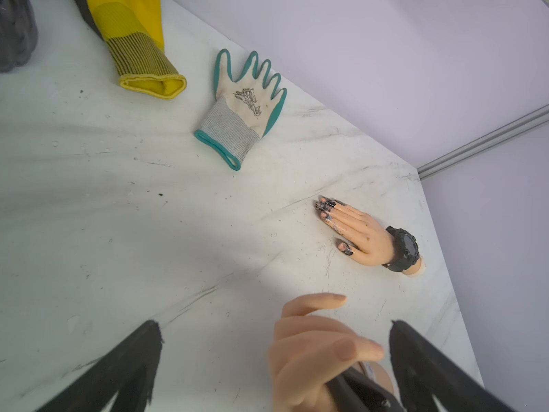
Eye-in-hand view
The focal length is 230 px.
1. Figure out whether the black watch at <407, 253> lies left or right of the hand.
Right
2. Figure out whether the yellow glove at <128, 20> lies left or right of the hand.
Left
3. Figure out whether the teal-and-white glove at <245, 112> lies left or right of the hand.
Left
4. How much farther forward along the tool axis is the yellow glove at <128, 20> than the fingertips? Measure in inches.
Roughly 9.8 in
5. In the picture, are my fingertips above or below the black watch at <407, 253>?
Below
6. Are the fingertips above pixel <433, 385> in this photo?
Yes
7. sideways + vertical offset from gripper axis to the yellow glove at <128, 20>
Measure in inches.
6.4 in left, 5.5 in up
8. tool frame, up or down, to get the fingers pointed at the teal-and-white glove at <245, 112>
Up
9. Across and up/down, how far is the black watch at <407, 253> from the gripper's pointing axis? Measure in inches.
8.7 in right, 6.3 in down
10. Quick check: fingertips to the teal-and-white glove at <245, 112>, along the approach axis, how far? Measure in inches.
Roughly 11.7 in
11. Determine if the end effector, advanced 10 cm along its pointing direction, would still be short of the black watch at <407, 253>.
Yes
